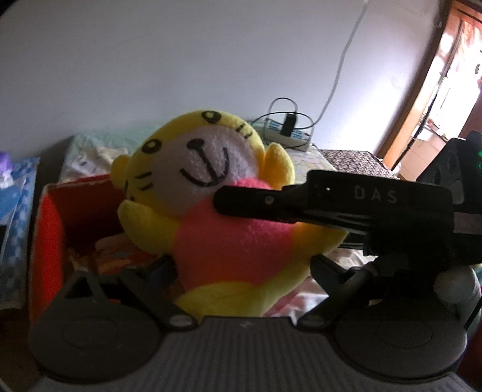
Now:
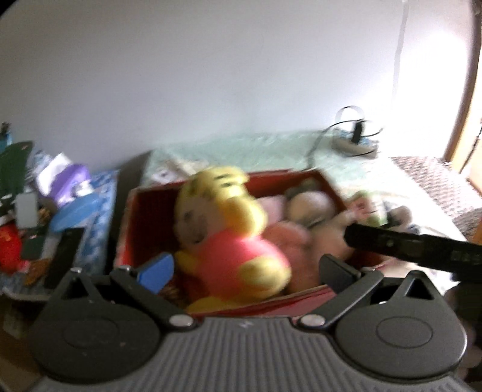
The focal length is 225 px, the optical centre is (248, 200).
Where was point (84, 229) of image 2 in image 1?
[6, 227]
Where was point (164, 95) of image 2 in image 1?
[91, 76]
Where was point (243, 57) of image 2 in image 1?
[179, 39]
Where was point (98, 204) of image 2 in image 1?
[18, 198]
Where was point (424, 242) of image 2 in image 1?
moved
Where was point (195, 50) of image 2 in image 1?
[130, 28]
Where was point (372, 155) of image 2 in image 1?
[304, 148]
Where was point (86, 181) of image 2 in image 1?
[8, 171]
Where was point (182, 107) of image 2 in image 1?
[108, 89]
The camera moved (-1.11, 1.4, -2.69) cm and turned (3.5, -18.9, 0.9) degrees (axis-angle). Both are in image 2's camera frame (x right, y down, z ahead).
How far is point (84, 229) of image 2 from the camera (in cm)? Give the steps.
Same point in image 1: (6, 227)
Lens distortion: too large to triangulate
Depth by eye ≈ 39.0 cm
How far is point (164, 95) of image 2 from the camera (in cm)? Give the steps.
Same point in image 1: (91, 76)
Lens distortion: too large to triangulate
Depth by eye ≈ 55.6 cm
